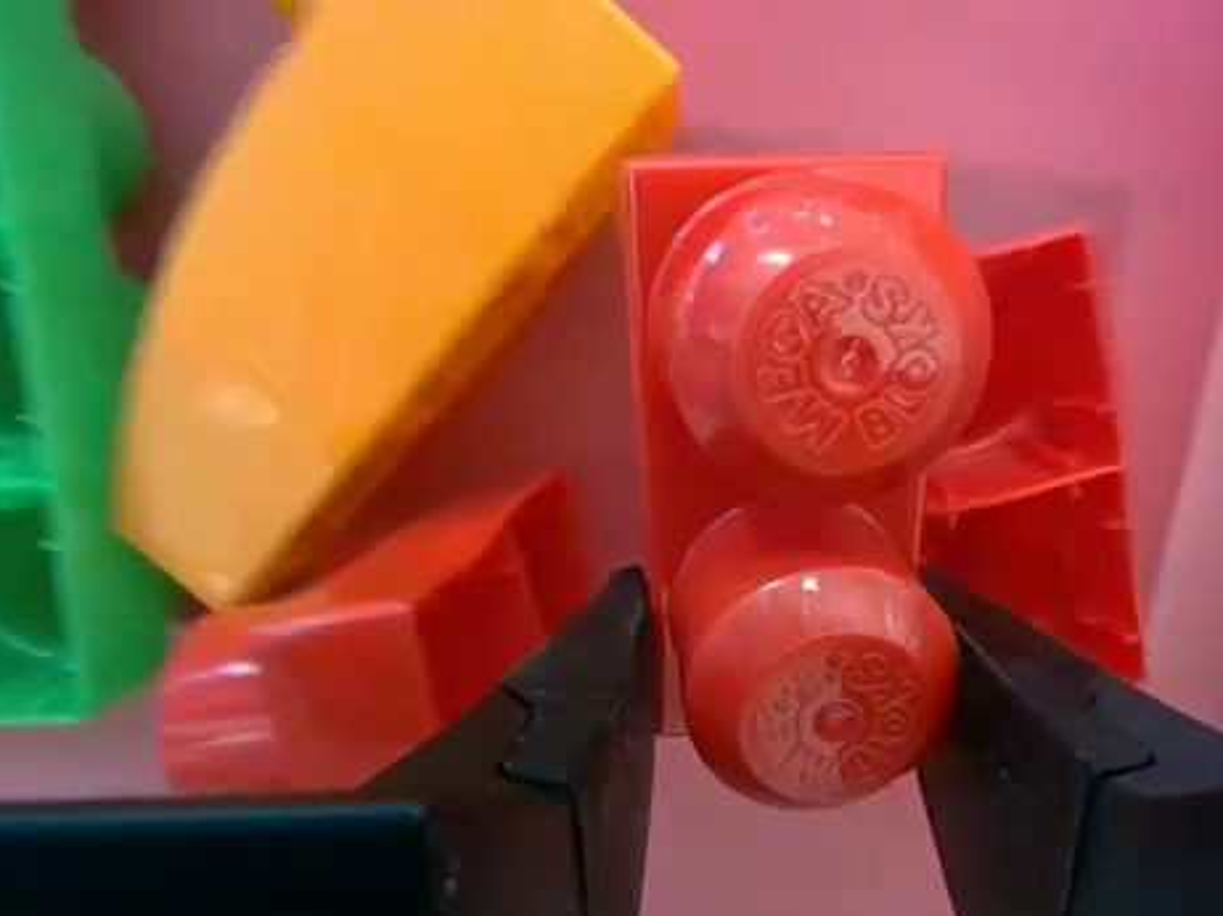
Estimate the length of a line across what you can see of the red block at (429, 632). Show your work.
Physical size ≈ 6.3 cm
Edge pixels: (161, 757), (586, 560)
Apparent size = √((586 - 161)² + (757 - 560)²) = 468 px
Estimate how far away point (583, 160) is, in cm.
10.7
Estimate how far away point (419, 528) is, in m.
0.119
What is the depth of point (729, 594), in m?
0.084
